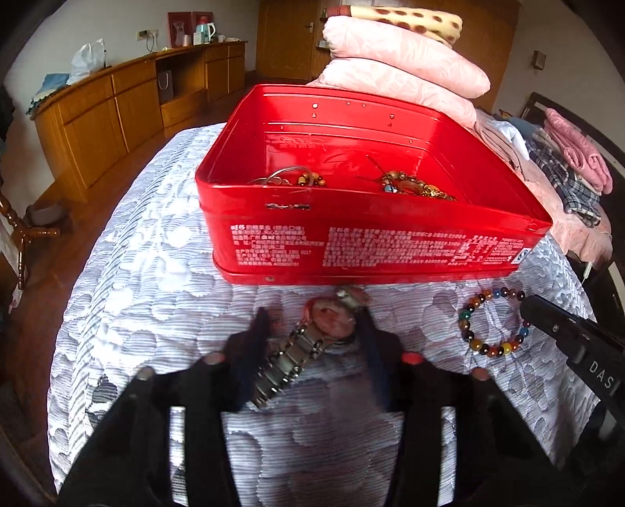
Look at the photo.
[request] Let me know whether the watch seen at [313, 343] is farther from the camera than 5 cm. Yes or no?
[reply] Yes
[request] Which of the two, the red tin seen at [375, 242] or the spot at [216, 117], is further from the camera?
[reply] spot at [216, 117]
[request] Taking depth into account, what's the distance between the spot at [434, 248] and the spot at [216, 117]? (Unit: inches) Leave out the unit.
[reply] 79.9
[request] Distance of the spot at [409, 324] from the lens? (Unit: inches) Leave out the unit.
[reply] 5.1
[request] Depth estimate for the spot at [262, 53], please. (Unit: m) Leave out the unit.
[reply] 2.707
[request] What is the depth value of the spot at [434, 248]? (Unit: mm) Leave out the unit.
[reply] 121
